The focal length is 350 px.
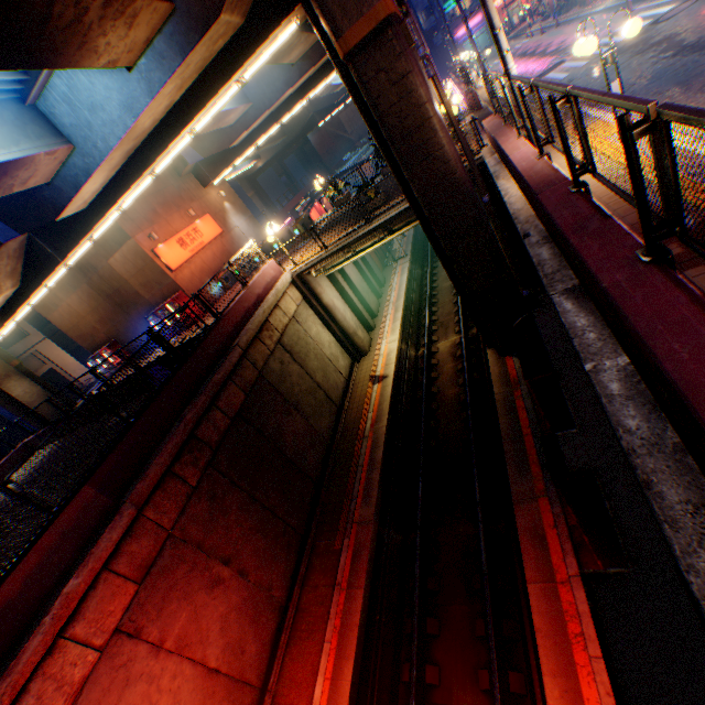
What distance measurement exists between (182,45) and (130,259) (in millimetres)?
15657

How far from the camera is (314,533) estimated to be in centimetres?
1266

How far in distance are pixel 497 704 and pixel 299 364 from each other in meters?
12.1

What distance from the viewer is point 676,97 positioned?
317 inches

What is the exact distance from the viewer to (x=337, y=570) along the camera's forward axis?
11094 millimetres

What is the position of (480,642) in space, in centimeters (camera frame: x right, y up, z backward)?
(318, -719, -873)

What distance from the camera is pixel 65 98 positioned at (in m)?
10.1

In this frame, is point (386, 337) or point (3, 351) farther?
point (3, 351)

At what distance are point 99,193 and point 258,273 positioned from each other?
644cm

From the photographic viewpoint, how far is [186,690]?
8.09 metres

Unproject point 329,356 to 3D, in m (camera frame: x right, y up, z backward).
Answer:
(-1.15, -0.20, -18.00)

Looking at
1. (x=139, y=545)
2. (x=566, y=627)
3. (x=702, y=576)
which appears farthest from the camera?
(x=139, y=545)

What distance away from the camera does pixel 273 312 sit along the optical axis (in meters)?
15.4

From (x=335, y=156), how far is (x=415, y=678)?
221 feet

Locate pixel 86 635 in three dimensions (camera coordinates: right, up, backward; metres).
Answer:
(-5.28, -5.61, -7.00)

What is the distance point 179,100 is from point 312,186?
4651 cm

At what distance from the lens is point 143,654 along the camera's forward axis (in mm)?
7668

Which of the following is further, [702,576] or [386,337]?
[386,337]

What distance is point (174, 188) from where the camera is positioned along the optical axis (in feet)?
80.0

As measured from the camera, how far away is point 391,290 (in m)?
24.6

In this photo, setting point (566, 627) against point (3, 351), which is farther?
point (3, 351)

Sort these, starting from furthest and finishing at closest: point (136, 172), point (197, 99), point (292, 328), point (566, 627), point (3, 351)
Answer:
point (3, 351)
point (292, 328)
point (136, 172)
point (197, 99)
point (566, 627)

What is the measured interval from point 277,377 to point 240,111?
57.0 feet
